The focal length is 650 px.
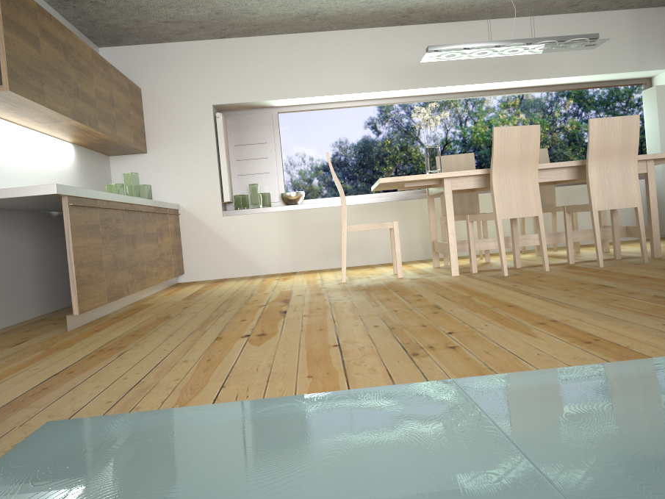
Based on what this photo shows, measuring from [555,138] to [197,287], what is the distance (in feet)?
14.0

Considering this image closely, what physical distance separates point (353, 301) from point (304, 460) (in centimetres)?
251

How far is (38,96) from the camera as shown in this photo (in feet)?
13.1

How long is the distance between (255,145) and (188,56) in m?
1.13

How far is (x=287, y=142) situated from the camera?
714 cm

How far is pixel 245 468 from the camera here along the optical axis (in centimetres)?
129

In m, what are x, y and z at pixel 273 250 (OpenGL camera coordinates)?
(-0.61, -0.01, -6.75)

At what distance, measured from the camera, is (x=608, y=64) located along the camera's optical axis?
681cm

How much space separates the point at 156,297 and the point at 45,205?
132 cm

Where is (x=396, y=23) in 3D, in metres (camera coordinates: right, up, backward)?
(0.65, 2.32, -6.61)

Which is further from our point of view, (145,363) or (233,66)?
(233,66)

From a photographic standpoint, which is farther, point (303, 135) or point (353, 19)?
point (303, 135)

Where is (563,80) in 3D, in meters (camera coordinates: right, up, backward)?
(2.51, 1.83, -6.97)

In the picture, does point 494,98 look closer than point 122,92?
No

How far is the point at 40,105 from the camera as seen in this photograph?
4.02 m

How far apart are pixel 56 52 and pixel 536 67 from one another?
472 cm

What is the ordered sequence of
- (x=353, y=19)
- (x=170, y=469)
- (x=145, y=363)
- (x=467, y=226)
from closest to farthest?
(x=170, y=469) < (x=145, y=363) < (x=467, y=226) < (x=353, y=19)

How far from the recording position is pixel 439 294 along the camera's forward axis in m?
3.77

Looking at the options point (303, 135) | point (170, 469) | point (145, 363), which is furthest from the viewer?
point (303, 135)

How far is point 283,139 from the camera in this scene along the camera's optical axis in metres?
7.14

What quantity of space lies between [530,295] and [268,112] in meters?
4.43

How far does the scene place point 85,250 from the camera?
12.5ft

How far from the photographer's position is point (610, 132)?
14.4 feet
